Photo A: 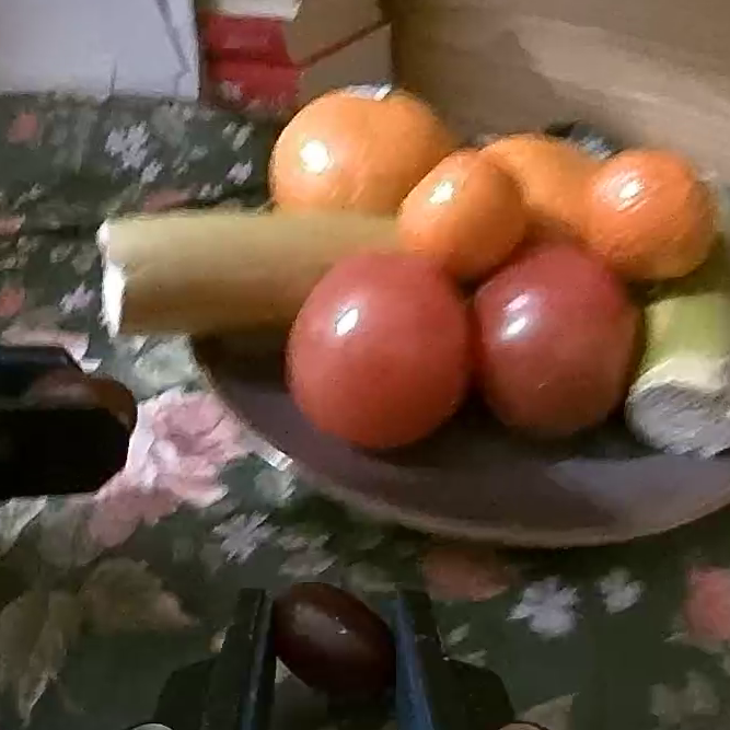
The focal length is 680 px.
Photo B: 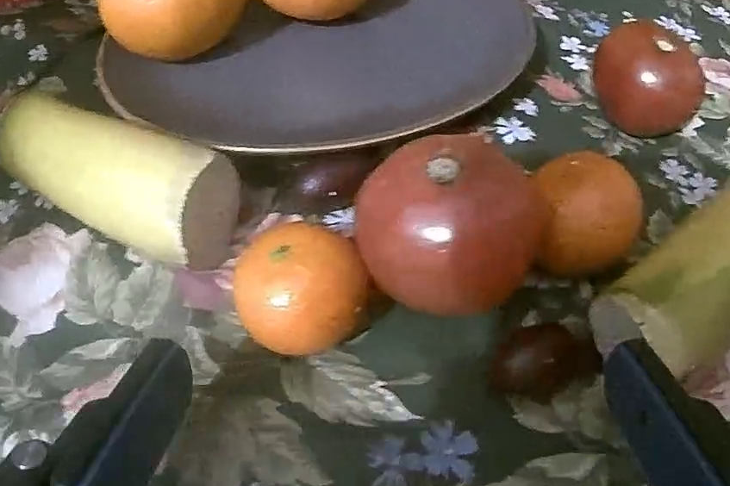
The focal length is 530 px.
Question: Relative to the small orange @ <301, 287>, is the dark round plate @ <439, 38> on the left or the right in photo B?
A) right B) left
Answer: A) right

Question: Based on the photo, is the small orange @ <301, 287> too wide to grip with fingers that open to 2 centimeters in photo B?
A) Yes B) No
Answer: A) Yes

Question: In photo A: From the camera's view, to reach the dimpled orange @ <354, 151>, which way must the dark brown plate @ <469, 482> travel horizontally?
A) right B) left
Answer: B) left

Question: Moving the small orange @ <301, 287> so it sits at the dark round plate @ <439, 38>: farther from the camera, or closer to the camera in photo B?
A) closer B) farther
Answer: B) farther

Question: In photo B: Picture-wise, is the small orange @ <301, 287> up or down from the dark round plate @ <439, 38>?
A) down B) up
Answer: A) down

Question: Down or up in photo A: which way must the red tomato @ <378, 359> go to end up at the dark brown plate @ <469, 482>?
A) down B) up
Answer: A) down

